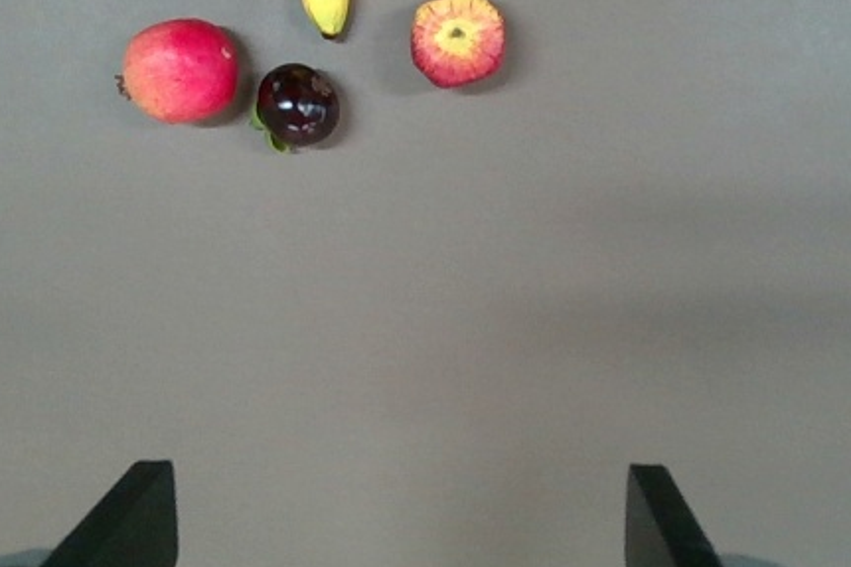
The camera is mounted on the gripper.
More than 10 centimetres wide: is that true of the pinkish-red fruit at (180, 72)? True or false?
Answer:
false
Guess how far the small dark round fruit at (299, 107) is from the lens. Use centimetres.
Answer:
54.4
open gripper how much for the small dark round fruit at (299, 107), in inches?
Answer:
2.3
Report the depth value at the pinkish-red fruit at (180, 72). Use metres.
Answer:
0.529
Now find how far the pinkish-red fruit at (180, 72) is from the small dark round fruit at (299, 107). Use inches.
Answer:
3.3
